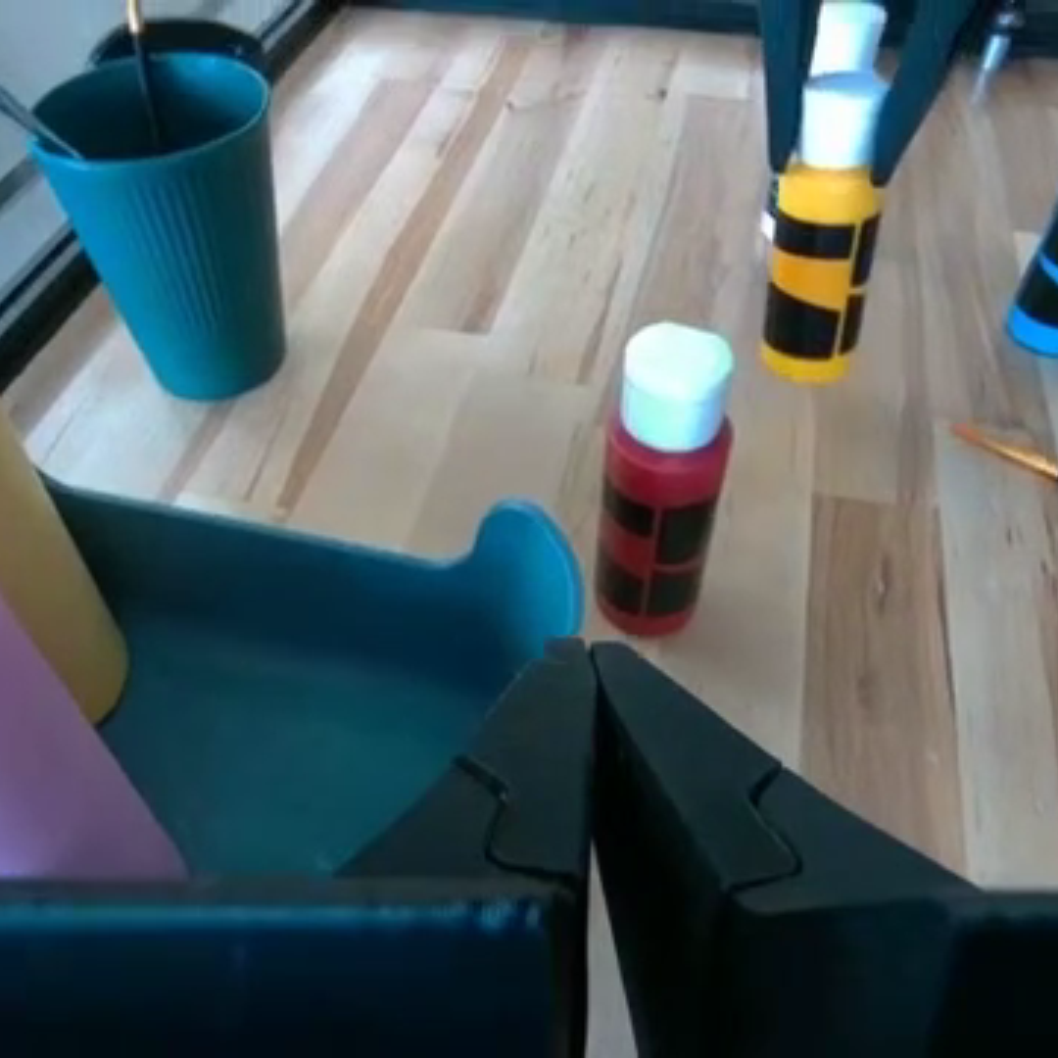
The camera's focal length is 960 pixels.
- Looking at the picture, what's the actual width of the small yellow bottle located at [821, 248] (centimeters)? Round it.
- 3 centimeters
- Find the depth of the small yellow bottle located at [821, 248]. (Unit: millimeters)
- 308 millimeters
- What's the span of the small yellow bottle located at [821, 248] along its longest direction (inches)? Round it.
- 4 inches
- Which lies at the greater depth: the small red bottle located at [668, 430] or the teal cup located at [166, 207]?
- The teal cup
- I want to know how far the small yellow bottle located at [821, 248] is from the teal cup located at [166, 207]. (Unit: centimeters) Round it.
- 21 centimeters
